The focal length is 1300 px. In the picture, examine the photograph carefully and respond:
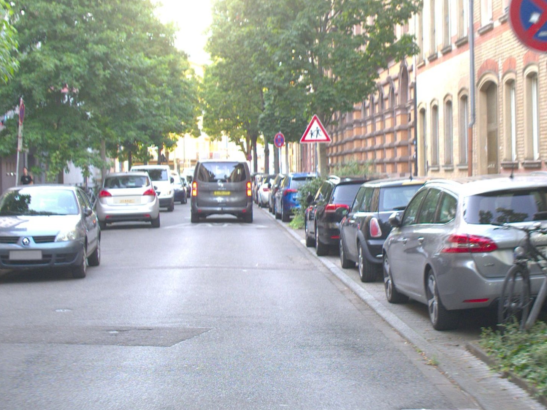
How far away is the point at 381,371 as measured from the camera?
34.6 feet

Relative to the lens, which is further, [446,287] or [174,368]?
[446,287]

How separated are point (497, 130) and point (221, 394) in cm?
2481

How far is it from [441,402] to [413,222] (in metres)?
5.87

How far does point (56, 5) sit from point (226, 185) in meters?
7.15

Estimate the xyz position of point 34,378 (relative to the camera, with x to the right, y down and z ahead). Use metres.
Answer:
(-1.88, 1.35, 10.20)

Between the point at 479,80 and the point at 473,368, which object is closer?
the point at 473,368

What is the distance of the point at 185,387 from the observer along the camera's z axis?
31.6ft

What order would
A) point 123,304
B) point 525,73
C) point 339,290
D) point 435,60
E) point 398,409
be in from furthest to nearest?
point 435,60 > point 525,73 > point 339,290 > point 123,304 > point 398,409

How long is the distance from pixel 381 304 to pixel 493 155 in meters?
18.4

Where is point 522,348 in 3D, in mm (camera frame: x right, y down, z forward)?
(1948, 1117, 10240)

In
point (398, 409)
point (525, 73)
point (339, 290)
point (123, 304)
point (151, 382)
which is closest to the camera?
point (398, 409)

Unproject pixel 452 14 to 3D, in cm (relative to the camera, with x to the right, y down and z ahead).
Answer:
(529, -561, 3861)

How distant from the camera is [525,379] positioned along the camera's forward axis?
31.2 feet

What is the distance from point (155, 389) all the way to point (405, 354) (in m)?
2.83

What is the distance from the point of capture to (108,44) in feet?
118

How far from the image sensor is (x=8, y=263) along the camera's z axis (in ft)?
62.8

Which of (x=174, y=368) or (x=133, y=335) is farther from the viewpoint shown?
(x=133, y=335)

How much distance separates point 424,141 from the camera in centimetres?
4399

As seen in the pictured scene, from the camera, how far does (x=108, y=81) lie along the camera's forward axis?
3598 centimetres

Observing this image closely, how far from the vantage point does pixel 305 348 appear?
1186 cm

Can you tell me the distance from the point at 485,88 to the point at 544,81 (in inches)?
223

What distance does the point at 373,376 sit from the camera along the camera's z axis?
10165mm
